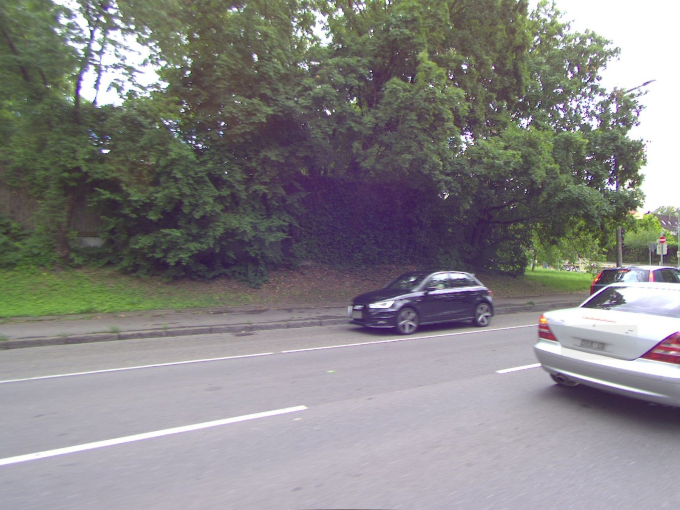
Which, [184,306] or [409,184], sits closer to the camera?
[184,306]

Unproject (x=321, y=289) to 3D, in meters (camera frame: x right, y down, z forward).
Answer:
(-0.66, 1.19, 15.02)

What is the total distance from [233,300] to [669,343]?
36.3 ft

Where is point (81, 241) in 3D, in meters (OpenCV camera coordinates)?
(-8.31, -0.41, 13.69)

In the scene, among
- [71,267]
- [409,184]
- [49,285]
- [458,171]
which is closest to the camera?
[49,285]

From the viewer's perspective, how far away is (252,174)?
42.5 ft

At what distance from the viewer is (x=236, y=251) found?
16.3 meters

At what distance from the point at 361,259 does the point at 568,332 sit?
13376 mm

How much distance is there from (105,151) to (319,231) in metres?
7.78

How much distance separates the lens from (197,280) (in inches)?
544

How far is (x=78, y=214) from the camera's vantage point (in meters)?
13.7

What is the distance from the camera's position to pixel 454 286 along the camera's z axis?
10108 millimetres

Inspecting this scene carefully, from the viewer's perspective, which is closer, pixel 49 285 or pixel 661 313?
pixel 661 313

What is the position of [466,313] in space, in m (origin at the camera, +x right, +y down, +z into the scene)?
(3.11, 1.38, 10.21)

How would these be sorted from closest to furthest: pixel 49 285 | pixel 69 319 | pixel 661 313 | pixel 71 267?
pixel 661 313, pixel 69 319, pixel 49 285, pixel 71 267

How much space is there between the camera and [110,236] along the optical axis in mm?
14139

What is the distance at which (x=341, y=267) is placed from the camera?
16679 millimetres

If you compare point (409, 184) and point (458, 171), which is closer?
point (458, 171)

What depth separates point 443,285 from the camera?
33.1 feet

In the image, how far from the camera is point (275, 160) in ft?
44.0

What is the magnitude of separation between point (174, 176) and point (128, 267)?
3.54 meters

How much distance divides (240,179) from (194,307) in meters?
3.97

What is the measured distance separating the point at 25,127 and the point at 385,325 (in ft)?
35.5
